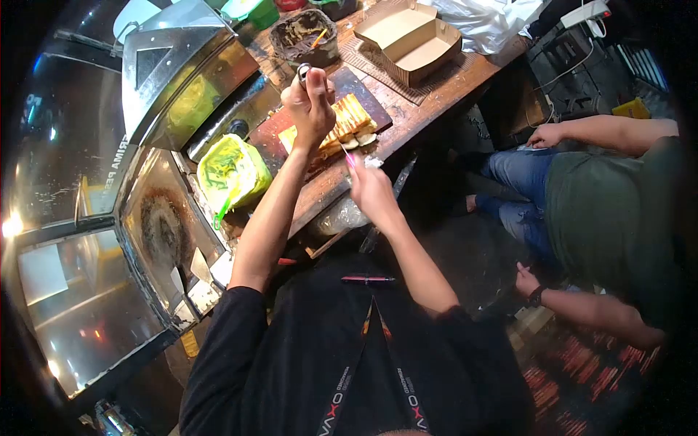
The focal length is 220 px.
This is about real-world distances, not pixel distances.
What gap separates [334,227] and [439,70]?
1.626 feet

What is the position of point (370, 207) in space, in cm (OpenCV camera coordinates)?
(4.0, -0.8, 37.6)

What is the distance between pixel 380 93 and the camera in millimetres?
475

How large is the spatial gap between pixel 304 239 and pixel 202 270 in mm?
365

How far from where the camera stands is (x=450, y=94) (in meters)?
0.452

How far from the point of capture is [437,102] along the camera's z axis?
0.459 m

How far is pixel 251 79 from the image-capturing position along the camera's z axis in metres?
0.449

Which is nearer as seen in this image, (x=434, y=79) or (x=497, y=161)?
(x=434, y=79)

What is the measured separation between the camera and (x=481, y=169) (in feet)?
4.009

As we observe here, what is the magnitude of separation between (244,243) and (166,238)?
60.4 cm

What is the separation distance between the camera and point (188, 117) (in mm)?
432

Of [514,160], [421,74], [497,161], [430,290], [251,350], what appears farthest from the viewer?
[497,161]

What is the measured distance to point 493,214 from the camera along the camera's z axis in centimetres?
124.2

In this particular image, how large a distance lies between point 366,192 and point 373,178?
0.087 feet

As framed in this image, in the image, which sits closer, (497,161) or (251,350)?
(251,350)

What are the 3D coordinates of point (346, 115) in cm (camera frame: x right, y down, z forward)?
(0.0, -19.1, 41.5)

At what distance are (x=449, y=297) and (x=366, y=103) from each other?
434 millimetres

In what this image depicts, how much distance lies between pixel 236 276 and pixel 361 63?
537 mm

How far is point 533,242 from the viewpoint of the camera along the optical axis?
543 mm

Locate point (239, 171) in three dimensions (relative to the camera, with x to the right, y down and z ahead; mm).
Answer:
(-278, -106, 527)

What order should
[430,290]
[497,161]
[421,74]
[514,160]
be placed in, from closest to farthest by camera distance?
[430,290]
[421,74]
[514,160]
[497,161]

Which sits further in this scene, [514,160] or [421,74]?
[514,160]

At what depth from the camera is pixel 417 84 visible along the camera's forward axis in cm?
45.7
